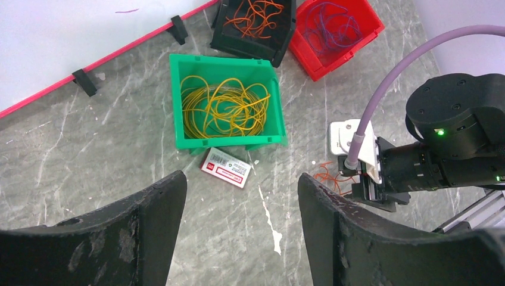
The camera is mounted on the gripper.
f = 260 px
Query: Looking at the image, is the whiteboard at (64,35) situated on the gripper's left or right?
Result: Left
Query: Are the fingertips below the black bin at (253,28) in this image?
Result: Yes
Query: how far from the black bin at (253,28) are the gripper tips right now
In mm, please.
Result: 381 millimeters
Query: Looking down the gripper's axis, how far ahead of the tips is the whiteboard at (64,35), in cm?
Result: 20.5 centimeters
